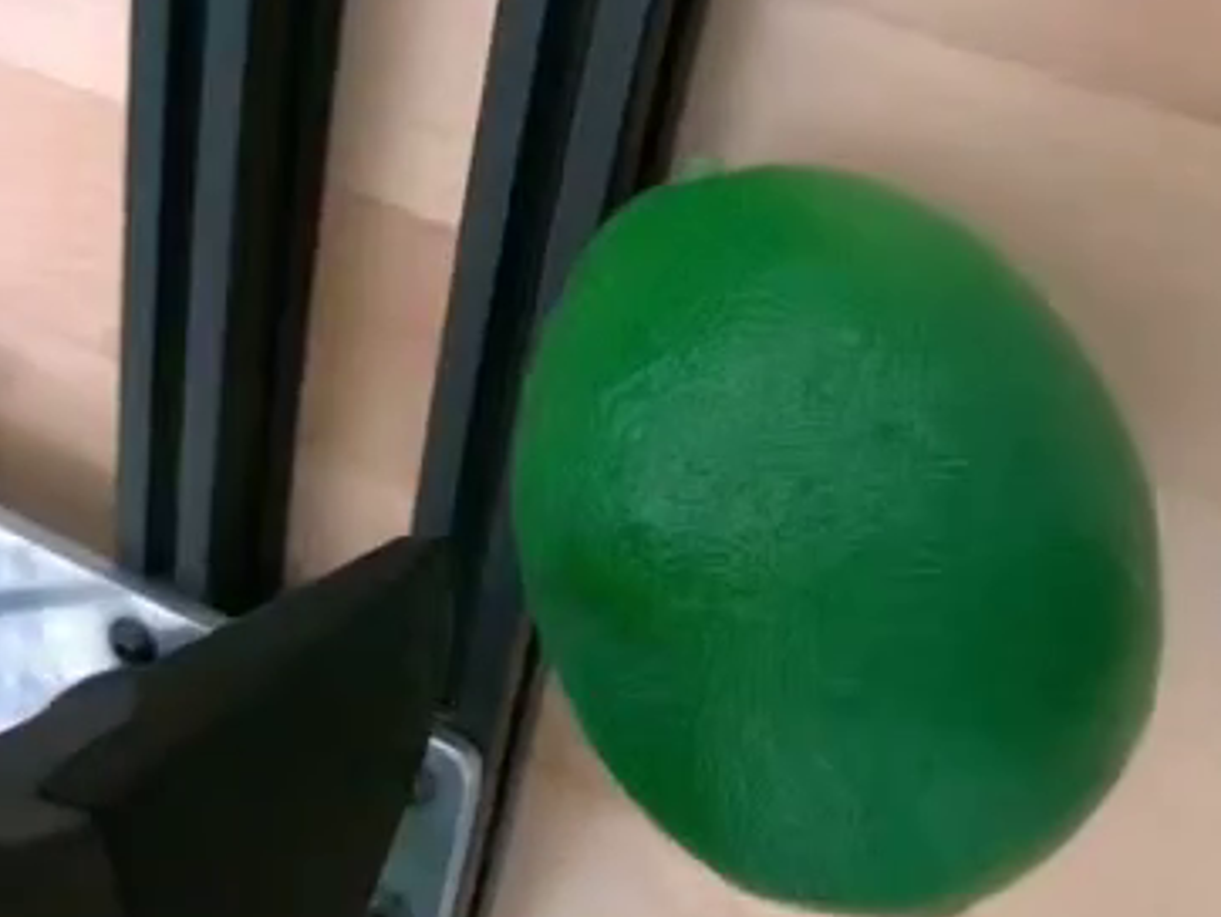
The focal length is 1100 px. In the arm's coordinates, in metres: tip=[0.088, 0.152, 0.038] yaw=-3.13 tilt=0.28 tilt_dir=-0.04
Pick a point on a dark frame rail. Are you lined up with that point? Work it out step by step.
Dark frame rail: at (575, 183)
Going straight down, the gripper lands at: (835, 588)
Gap right in the picture ~ -0.041 m
Gap up in the picture ~ 0.034 m
Picture right, in the arm's axes = (cos(yaw), sin(yaw)) = (cos(-3.13), sin(-3.13)) = (-1.000, -0.012)
Picture up, in the arm's axes = (-sin(yaw), cos(yaw)) = (0.012, -1.000)
Move = gap right * picture right + gap up * picture up = -0.041 * (-1.000, -0.012) + 0.034 * (0.012, -1.000) = (0.041, -0.034) m
Goal = tip + move = (0.088, 0.152) + (0.041, -0.034) = (0.129, 0.118) m
Length of the move = sqrt(0.041**2 + (-0.034)**2) = 0.053 m
Lined up (within 0.02 m)? 0.053 >= 0.02, so no
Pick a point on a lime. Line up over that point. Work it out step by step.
Lime: at (824, 574)
Going straight down, the gripper lands at: (835, 588)
Gap right in the picture ~ 0.001 m
Gap up in the picture ~ 0.008 m
Picture right, in the arm's axes = (cos(yaw), sin(yaw)) = (cos(-3.13), sin(-3.13)) = (-1.000, -0.012)
Picture up, in the arm's axes = (-sin(yaw), cos(yaw)) = (0.012, -1.000)
Move = gap right * picture right + gap up * picture up = 0.001 * (-1.000, -0.012) + 0.008 * (0.012, -1.000) = (-0.001, -0.008) m
Goal = tip + move = (0.088, 0.152) + (-0.001, -0.008) = (0.087, 0.144) m
Length of the move = sqrt((-0.001)**2 + (-0.008)**2) = 0.008 m
Lined up already (within 0.02 m)? 0.008 < 0.02, so yes
